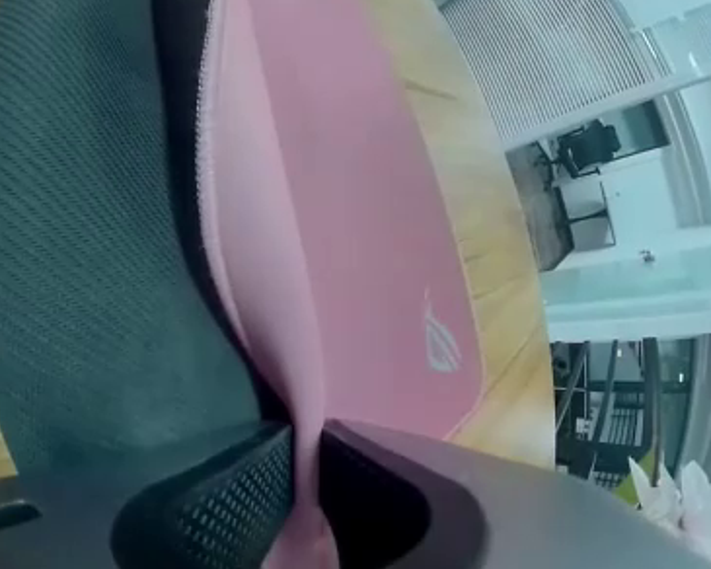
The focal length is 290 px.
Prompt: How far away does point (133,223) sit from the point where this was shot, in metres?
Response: roughly 0.082m

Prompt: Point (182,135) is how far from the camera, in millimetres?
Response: roughly 90mm

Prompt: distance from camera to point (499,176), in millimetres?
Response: roughly 310mm

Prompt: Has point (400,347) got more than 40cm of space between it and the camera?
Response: no

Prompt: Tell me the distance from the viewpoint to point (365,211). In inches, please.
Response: roughly 6.4in

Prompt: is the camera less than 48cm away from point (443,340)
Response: yes

